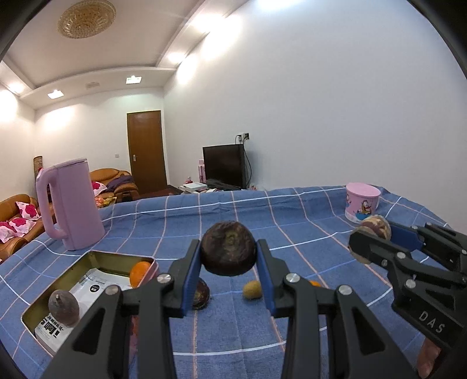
Is the gripper opening of 2 centimeters too narrow to fit around the dark round fruit at (227,252)? (yes/no) Yes
With the dark round fruit at (227,252) as the goal, is the required motion of the pink kettle to the left or to the right in the image? Right
Is the dark round fruit at (227,252) closer to the camera than the pink kettle? Answer closer if so, farther if not. Closer
